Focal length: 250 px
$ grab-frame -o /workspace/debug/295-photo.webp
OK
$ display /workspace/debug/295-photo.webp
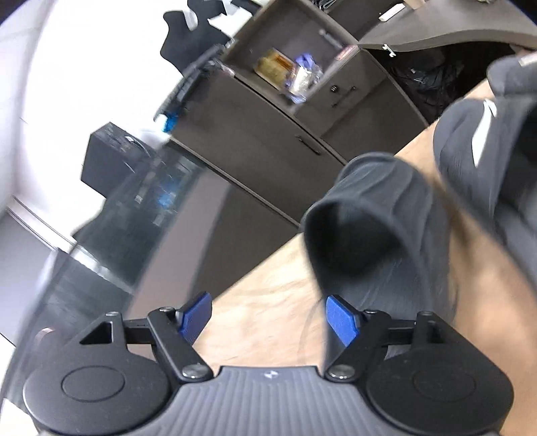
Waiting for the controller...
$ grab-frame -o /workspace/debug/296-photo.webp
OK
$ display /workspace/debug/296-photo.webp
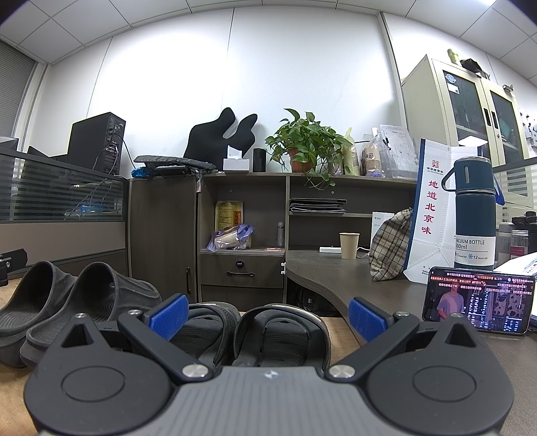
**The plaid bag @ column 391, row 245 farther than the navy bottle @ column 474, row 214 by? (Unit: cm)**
30.2cm

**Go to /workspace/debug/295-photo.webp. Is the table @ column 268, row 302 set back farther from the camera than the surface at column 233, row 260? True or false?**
False

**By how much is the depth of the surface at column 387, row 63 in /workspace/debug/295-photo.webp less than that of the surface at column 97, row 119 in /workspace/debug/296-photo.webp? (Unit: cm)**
41.3cm

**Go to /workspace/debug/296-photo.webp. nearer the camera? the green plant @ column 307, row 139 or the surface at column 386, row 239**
The surface at column 386, row 239

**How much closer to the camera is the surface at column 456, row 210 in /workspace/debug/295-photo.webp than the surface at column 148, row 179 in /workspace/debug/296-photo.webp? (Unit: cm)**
95.7cm

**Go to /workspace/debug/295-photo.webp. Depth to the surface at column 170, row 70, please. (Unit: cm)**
105.2cm

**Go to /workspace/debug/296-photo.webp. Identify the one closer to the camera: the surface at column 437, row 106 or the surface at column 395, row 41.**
The surface at column 437, row 106

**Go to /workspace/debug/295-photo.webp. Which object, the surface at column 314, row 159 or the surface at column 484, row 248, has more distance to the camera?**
The surface at column 314, row 159

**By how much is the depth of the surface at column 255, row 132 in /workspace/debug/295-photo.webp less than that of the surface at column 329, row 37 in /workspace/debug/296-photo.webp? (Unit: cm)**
40.9cm

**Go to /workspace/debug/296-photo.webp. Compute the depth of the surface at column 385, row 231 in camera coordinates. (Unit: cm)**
55.9cm

